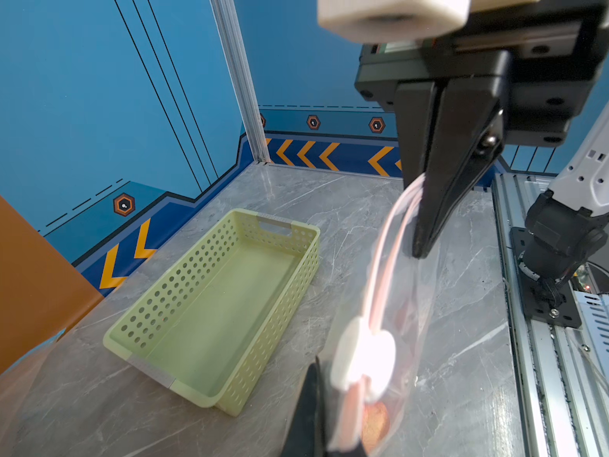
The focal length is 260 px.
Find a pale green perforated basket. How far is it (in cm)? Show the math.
Position in the image: (199, 333)
Opposite edges: (165, 386), (260, 213)
Apparent size = sqrt((260 - 165)^2 + (386 - 213)^2) = 197 px
Actual size ≈ 30.2 cm
Distance from the camera = focal length * actual size / apparent size = 260 * 30.2 / 197 = 39.9 cm
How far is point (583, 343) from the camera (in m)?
0.370
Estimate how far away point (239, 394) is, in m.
0.335
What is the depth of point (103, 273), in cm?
53.9
